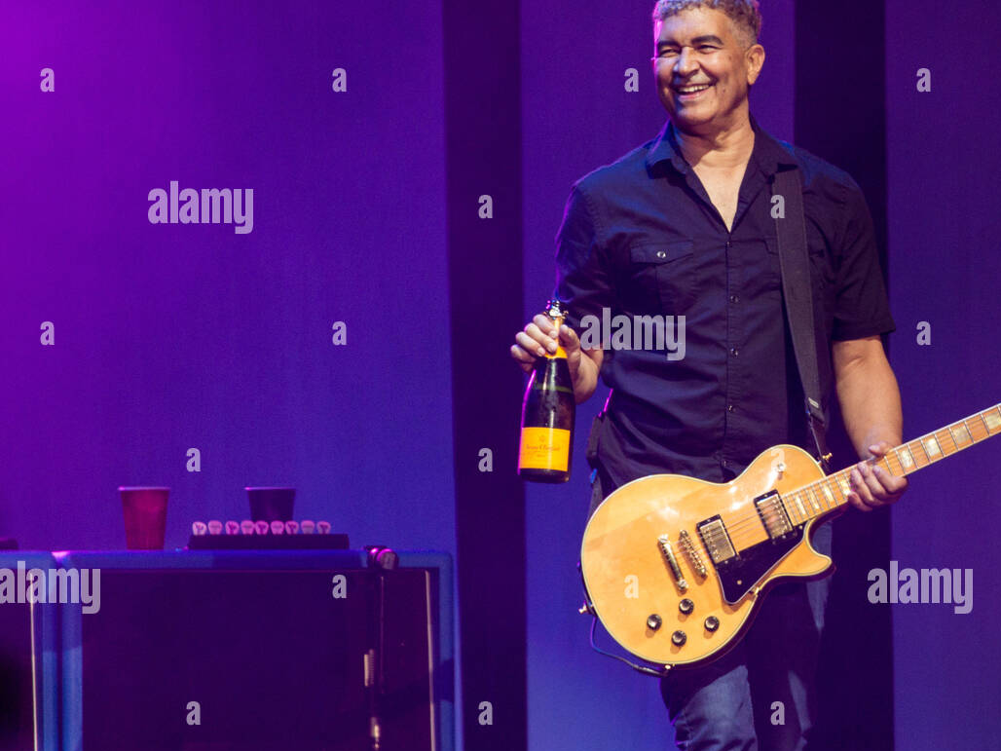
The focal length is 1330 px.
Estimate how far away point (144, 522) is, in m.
3.539
